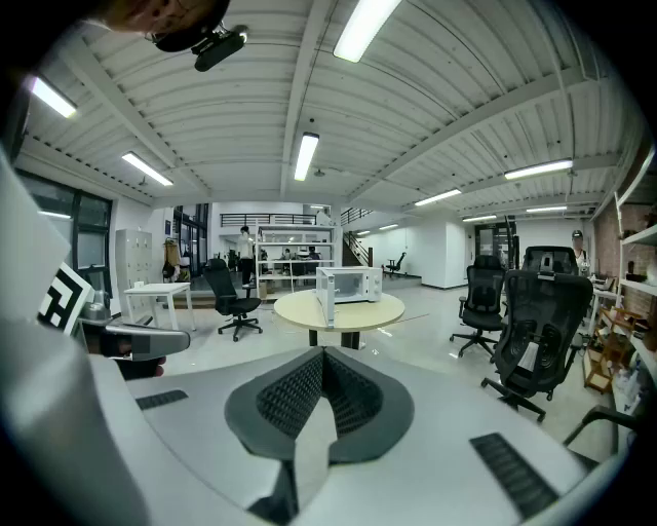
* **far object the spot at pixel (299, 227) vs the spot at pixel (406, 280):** The spot at pixel (406, 280).
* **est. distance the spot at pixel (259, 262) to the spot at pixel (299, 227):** 126 cm.
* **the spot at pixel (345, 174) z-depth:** 262 cm.
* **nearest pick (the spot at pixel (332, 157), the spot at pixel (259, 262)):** The spot at pixel (332, 157).
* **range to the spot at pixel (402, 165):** 232 cm.
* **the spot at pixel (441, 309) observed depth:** 291 cm.
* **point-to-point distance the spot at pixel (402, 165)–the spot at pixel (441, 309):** 305 cm.
